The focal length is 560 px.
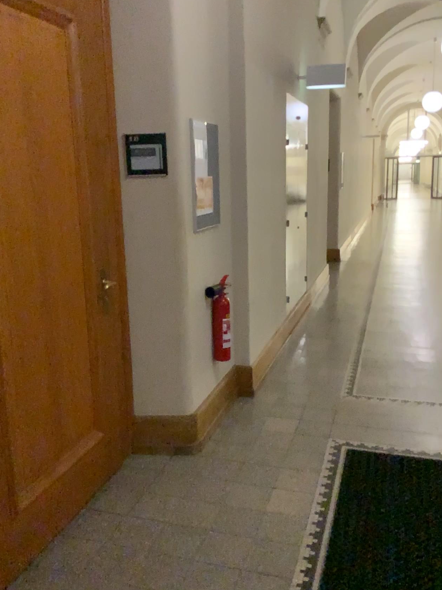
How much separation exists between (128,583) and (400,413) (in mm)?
2073

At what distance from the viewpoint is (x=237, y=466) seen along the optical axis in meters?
2.98

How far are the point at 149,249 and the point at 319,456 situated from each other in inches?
56.5

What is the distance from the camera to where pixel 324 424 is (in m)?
3.44

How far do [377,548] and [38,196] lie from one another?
197 cm

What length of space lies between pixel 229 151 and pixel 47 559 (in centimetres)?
251

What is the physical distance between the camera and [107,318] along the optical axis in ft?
9.17

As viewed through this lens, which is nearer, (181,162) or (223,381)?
(181,162)

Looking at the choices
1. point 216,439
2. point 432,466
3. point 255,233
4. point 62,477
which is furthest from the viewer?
point 255,233

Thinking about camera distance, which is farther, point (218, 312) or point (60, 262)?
point (218, 312)

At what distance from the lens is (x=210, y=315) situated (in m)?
3.36

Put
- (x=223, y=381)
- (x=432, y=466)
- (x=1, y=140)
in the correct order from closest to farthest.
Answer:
(x=1, y=140)
(x=432, y=466)
(x=223, y=381)

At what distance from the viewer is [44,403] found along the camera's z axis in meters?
2.33

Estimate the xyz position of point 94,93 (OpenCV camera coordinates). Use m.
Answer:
(-0.61, -0.96, 2.64)

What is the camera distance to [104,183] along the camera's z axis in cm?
274

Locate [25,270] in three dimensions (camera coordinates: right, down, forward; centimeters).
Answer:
(-76, -9, 217)

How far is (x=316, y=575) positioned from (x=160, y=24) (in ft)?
8.38

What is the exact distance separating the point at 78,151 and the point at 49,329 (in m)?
0.82

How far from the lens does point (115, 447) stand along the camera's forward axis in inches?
116

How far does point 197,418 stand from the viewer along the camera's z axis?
126 inches

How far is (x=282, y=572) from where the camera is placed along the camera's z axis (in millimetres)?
2177

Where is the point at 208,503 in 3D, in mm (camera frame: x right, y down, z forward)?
(-61, 974, 2650)

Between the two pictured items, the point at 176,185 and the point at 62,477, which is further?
the point at 176,185
